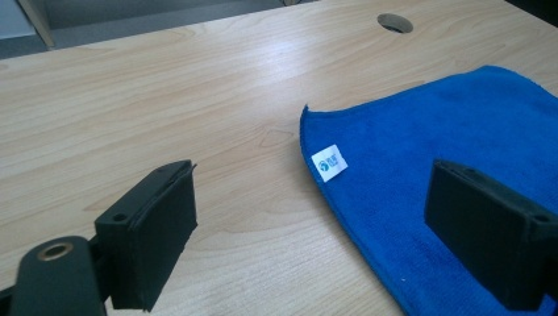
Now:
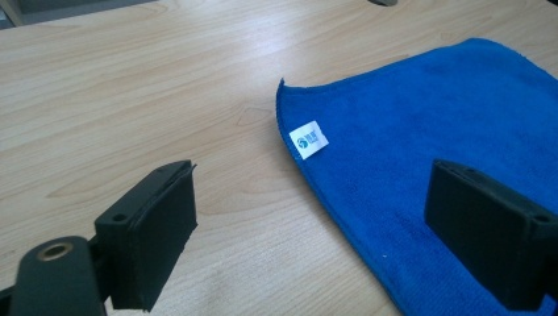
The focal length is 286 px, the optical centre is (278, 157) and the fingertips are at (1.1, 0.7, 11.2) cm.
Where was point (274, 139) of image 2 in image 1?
[296, 161]
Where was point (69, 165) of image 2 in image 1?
[104, 180]
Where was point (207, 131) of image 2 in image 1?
[232, 151]
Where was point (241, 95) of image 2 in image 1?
[264, 117]
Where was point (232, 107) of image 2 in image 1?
[256, 128]
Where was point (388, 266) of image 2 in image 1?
[407, 290]
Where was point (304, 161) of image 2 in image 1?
[325, 183]
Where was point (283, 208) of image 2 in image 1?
[304, 229]
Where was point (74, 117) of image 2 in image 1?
[109, 135]
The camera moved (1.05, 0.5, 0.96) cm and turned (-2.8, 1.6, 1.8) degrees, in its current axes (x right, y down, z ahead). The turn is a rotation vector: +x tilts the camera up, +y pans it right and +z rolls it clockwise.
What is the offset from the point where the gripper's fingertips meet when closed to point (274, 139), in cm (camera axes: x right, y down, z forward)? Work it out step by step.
In image 1: (296, 161)
Lens distortion: small
With the camera's turn undone = (296, 161) rotated by (2.8, -1.6, -1.8) degrees = (288, 147)
Parallax in x = 288 - 274 = 14 px
Pixels from centre = 288 - 278 = 10 px
Depth = (focal length * move right - pixels from centre * move ahead) / parallax = (286 * 1.05 - 10 * 0.96) / 14 = (300.3 - 9.6) / 14 = 290.7 / 14 = 20.8 cm
Right of the camera = (x - centre x) * depth / focal length = (274 - 278) * 20.8 / 286 = -0.3 cm
Down from the camera = (y - centre y) * depth / focal length = (139 - 157) * 20.8 / 286 = -1.3 cm
Offset = (right, down, depth) - fingertips = (-0.3, -1.3, 20.8) - (1.1, 0.7, 11.2) = (-1.4, -2.0, 9.6) cm
If I closed now, would that point be between the fingertips? no
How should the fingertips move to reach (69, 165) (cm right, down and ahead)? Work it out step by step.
In image 1: (104, 180)
Lens distortion: small
With the camera's turn undone = (104, 180) rotated by (2.8, -1.6, -1.8) degrees = (94, 172)
Parallax in x = 94 - 69 = 25 px
Pixels from centre = 94 - 278 = -184 px
Depth = (focal length * move right - pixels from centre * move ahead) / parallax = (286 * 1.05 - (-184) * 0.96) / 25 = (300.3 - (-176.64)) / 25 = 476.94 / 25 = 19.1 cm
Right of the camera = (x - centre x) * depth / focal length = (69 - 278) * 19.1 / 286 = -14.0 cm
Down from the camera = (y - centre y) * depth / focal length = (165 - 157) * 19.1 / 286 = 0.5 cm
Offset = (right, down, depth) - fingertips = (-14.0, 0.5, 19.1) - (1.1, 0.7, 11.2) = (-15.1, -0.2, 7.9) cm
If I closed now, would that point be between the fingertips? no
